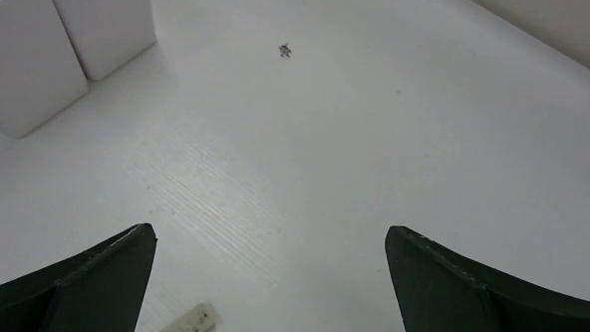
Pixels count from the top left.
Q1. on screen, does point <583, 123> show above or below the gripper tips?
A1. above

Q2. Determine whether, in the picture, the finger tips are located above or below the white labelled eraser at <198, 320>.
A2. above

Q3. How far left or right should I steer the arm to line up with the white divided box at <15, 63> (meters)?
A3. 0.210 m left

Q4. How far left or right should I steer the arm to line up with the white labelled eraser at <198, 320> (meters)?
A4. 0.055 m left

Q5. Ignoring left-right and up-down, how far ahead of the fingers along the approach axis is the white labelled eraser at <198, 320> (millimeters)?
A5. 38 mm

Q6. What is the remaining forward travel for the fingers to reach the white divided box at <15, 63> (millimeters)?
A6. 199 mm

